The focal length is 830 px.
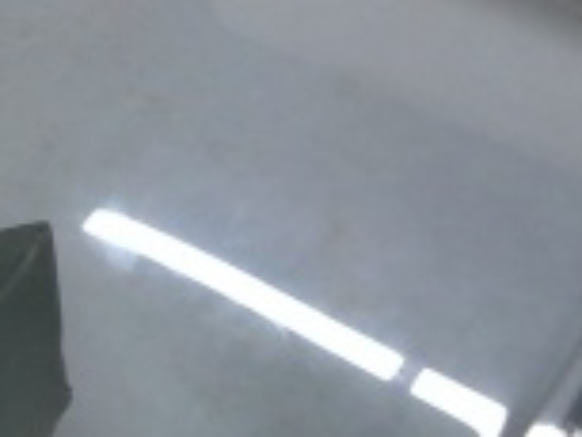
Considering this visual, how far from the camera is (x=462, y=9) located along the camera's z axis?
0.153 meters

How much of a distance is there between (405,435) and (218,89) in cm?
7.4

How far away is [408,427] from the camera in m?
0.116

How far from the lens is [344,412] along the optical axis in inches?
4.70

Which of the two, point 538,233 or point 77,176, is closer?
point 538,233

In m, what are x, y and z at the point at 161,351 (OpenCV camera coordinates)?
(-0.020, 0.021, 0.131)

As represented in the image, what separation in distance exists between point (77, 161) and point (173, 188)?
21 millimetres

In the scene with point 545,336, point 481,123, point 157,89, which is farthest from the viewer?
point 157,89

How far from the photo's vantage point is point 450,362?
120mm

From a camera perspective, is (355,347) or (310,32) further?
(310,32)

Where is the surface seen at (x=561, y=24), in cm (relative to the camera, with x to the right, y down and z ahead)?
(4.8, -3.5, 14.6)

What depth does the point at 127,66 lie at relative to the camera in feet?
0.541

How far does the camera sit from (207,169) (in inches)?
5.81

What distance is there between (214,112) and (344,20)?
0.101 feet

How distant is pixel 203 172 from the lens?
0.147 metres

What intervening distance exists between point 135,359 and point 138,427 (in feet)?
0.037

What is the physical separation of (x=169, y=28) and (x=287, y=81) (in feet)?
0.101

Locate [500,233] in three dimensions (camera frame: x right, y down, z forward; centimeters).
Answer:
(3.3, 0.2, 12.9)

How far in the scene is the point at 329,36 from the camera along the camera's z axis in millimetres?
157

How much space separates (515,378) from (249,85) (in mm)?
73

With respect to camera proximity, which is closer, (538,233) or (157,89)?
(538,233)

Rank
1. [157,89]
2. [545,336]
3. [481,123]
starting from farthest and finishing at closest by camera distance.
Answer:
[157,89] → [481,123] → [545,336]

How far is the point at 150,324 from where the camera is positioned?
134mm
